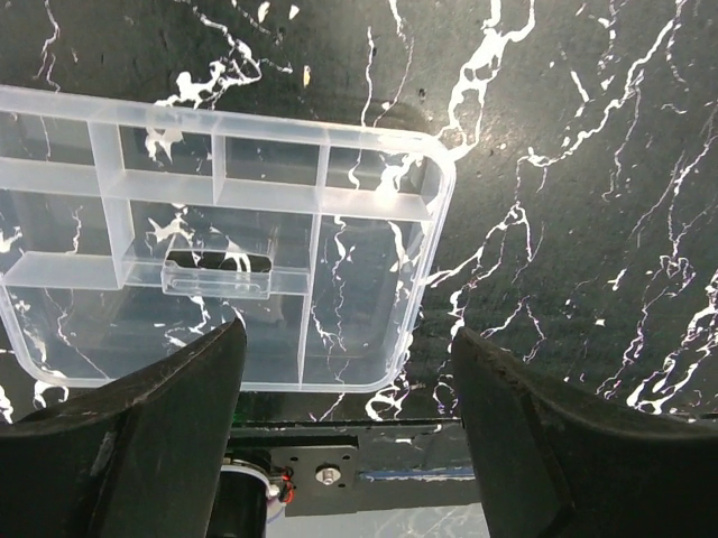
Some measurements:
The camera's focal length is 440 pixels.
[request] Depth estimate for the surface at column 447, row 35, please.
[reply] 181 millimetres
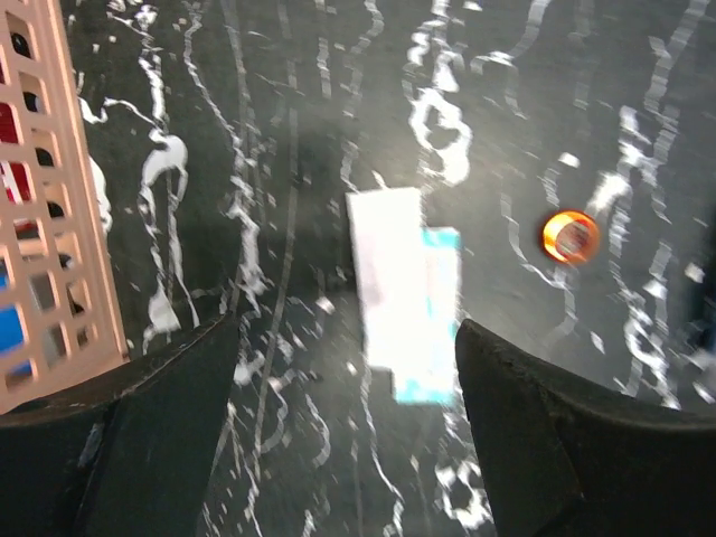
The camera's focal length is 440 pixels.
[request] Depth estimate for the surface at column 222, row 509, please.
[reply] 237 millimetres
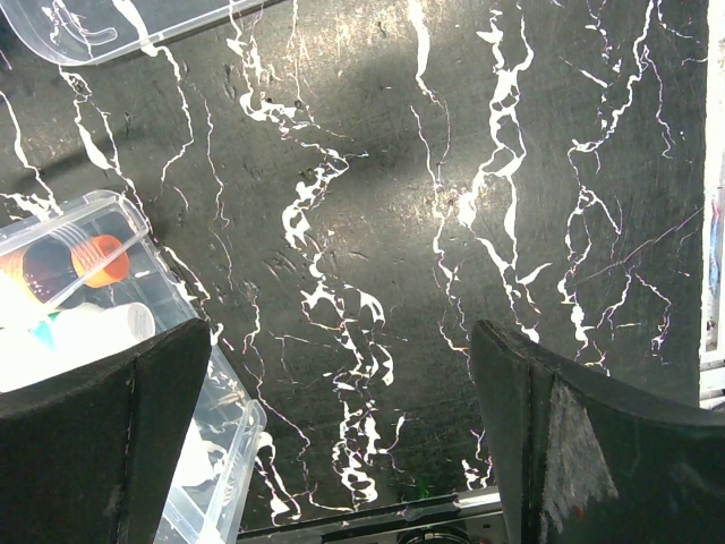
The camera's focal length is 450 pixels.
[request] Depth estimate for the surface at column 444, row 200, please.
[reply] 271 millimetres
